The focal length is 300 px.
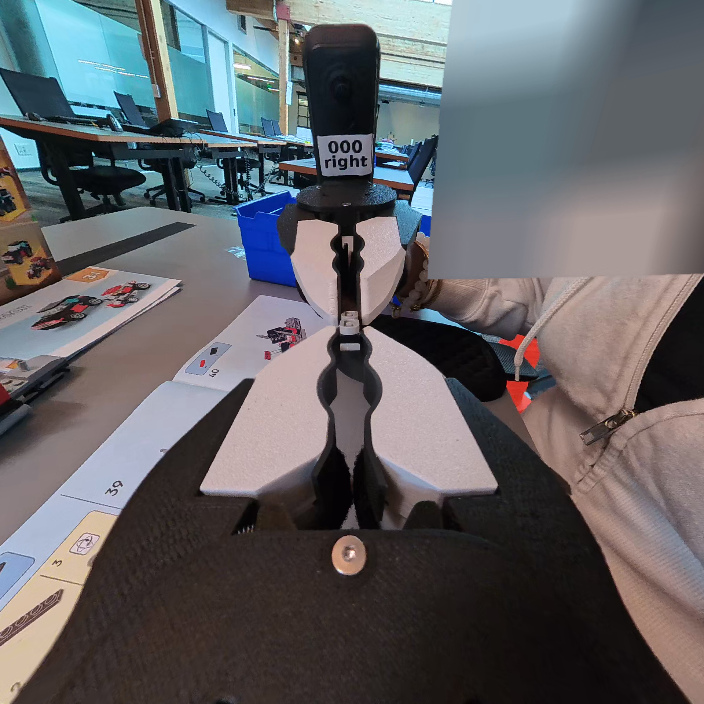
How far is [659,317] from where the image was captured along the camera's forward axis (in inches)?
6.69

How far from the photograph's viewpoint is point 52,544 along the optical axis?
153 mm

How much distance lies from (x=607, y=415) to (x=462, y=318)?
0.163 metres

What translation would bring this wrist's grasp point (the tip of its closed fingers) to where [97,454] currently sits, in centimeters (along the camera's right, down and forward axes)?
(-16.7, 7.7, 5.1)

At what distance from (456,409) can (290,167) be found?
189.8 centimetres

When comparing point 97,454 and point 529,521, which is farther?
point 97,454

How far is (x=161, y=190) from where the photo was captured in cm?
350.3

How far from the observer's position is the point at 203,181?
14.616 ft

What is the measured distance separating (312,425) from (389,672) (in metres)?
0.048

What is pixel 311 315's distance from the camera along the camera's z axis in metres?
0.390

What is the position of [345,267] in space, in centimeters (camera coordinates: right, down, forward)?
(-0.5, -5.7, 19.7)

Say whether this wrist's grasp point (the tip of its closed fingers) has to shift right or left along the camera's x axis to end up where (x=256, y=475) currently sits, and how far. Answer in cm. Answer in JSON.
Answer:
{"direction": "left", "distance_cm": 2.1}

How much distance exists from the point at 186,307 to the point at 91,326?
0.304ft

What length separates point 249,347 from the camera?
313mm

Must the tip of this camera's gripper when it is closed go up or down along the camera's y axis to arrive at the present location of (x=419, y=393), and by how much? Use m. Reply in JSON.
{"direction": "down", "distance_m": 0.022}

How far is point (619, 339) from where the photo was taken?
0.604ft

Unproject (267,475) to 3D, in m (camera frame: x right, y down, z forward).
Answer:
(-0.019, 0.028, 0.066)

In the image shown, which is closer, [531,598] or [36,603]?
[531,598]

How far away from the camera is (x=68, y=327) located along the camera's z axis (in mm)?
298

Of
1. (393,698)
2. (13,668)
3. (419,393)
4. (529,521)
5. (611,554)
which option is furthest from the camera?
(611,554)

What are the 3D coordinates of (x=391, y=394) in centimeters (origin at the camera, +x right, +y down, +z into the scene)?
(1.2, 1.3, 8.9)

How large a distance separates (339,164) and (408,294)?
12.2cm

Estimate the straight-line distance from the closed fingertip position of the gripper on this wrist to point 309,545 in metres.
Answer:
0.103

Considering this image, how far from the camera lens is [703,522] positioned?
0.423 feet

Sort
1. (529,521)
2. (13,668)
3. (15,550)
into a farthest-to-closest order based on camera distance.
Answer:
(15,550) > (13,668) > (529,521)

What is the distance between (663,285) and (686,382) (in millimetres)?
58

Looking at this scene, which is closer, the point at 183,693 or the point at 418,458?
the point at 183,693
